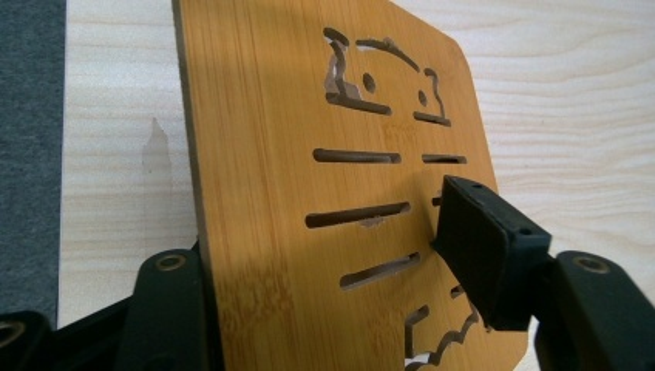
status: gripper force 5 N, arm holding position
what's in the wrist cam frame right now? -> A tan wooden-looking board with cut-out slots and shapes is between black gripper fingers, above a pale wood-grain surface.
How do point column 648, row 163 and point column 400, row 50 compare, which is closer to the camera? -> point column 400, row 50
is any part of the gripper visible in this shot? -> Yes, black gripper parts.
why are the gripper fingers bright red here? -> They aren't red, the gripper fingers are black.
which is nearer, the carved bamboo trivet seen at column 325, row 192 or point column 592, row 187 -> the carved bamboo trivet seen at column 325, row 192
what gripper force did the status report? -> 5 N
